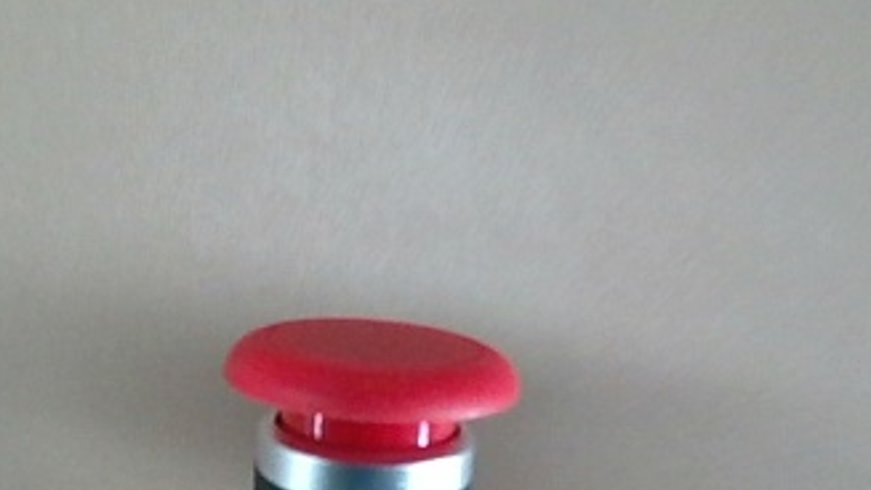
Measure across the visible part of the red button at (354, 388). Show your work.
True span ≈ 3.9 cm
Endpoints: (229, 381), (516, 399)
Span in pixels = √((516 − 229)² + (399 − 381)²) = 288 px
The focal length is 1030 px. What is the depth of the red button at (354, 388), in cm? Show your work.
Depth = focal length × true span / span in pixels = 1030 × 3.9 / 288 = 13.9 cm
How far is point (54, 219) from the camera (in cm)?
25.4
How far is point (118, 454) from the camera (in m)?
0.259
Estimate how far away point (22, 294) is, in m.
0.255
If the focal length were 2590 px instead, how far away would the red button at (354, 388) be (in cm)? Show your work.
Depth = focal length × true span / span in pixels = 2590 × 3.9 / 288 = 35.1 cm
